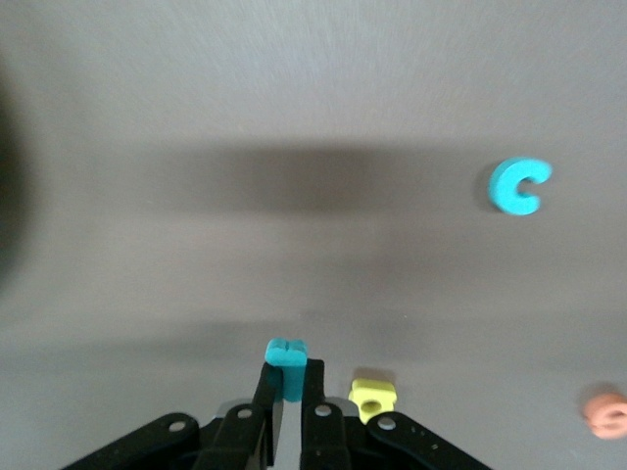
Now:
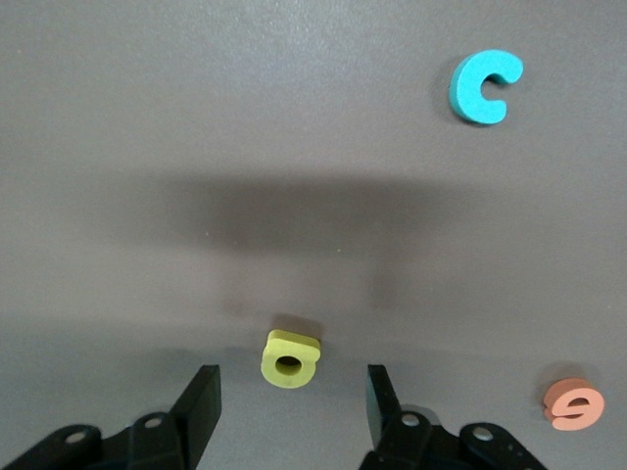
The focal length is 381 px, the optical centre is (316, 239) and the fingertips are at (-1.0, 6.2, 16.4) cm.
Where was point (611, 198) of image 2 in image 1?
out of view
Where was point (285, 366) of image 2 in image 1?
[367, 406]
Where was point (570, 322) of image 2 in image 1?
[603, 351]
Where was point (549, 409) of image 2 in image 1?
[589, 420]
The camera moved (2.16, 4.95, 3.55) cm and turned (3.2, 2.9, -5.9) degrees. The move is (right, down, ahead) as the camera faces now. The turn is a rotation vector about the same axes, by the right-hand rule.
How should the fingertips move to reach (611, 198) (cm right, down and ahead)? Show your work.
Same point in image 1: out of view, so can't triangulate
Depth ≈ 15.4 cm
Right of the camera ≈ 12.1 cm
Down from the camera ≈ -1.7 cm
From the fingertips = (right, down, depth) - fingertips = (12.1, -1.7, 15.4) - (-1.0, 6.2, 16.4) = (13.1, -7.9, -1.0) cm
Between the fingers? no
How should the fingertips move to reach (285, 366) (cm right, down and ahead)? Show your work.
Same point in image 1: (367, 406)
Lens distortion: small
With the camera's turn undone = (367, 406) rotated by (-3.2, -2.9, 5.9) degrees = (330, 435)
Parallax in y = 435 - 366 = 69 px
Pixels from centre = 435 - 239 = 196 px
Depth = (focal length * move down - pixels from centre * move ahead) / parallax = (381 * 4.95 - 196 * 3.55) / 69 = (1885.95 - 695.8) / 69 = 1190.15 / 69 = 17.2 cm
Right of the camera = (x - centre x) * depth / focal length = (285 - 316) * 17.2 / 381 = -1.4 cm
Down from the camera = (y - centre y) * depth / focal length = (366 - 239) * 17.2 / 381 = 5.7 cm
From the fingertips = (right, down, depth) - fingertips = (-1.4, 5.7, 17.2) - (-1.0, 6.2, 16.4) = (-0.4, -0.5, 0.8) cm
Between the fingers? maybe
